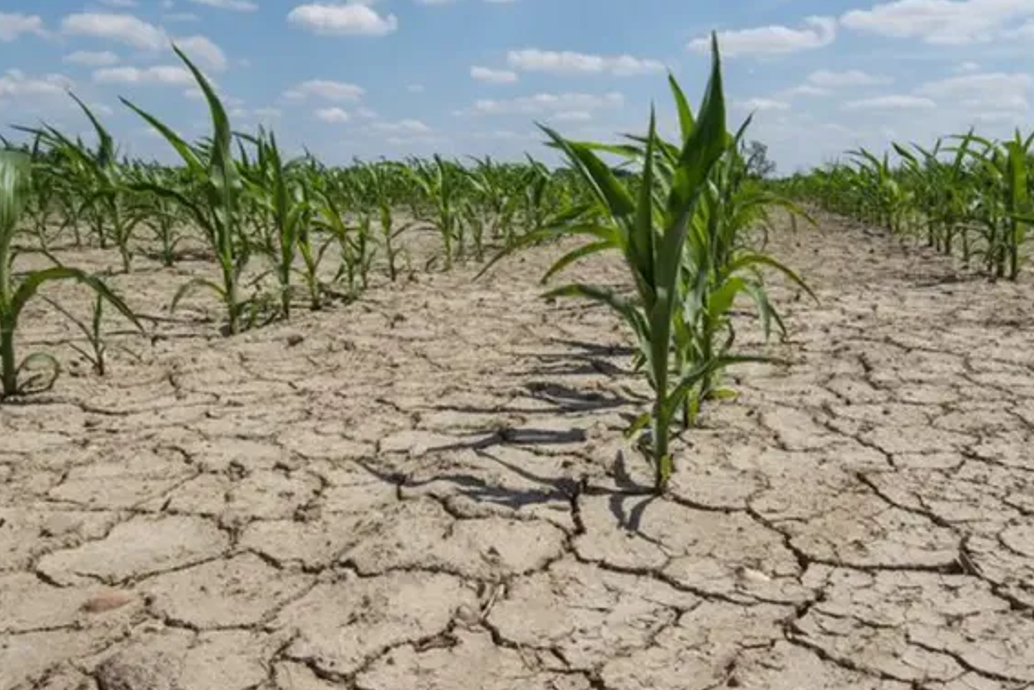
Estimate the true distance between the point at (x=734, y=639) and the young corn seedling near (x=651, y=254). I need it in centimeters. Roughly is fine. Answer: 37
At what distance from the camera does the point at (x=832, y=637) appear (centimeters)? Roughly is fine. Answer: 95
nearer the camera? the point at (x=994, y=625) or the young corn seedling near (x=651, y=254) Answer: point at (x=994, y=625)
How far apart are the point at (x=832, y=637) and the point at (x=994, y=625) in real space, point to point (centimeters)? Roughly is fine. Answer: 12
